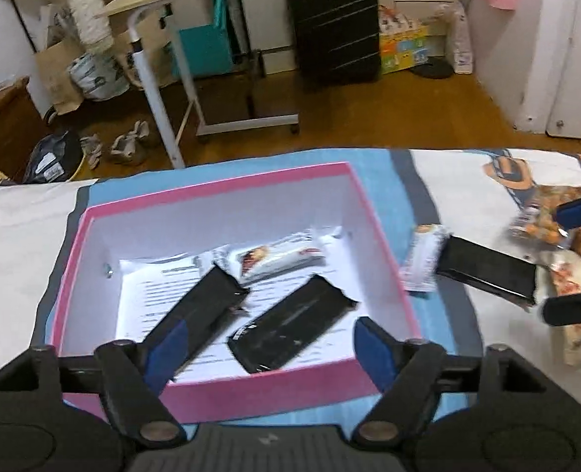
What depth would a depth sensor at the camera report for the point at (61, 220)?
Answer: 54.0 centimeters
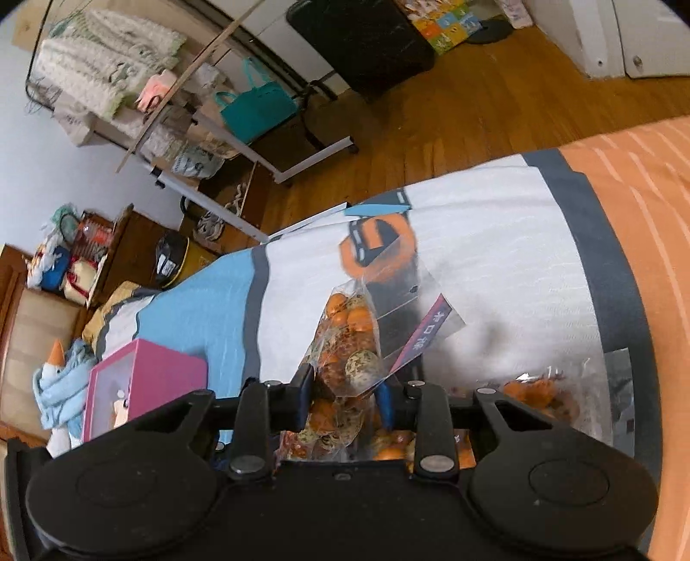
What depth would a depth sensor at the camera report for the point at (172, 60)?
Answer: 100.6 centimeters
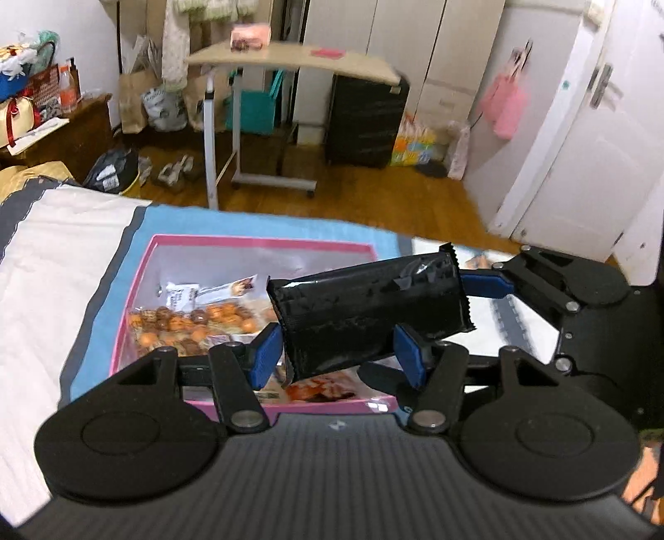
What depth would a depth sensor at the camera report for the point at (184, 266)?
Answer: 38.5 centimeters
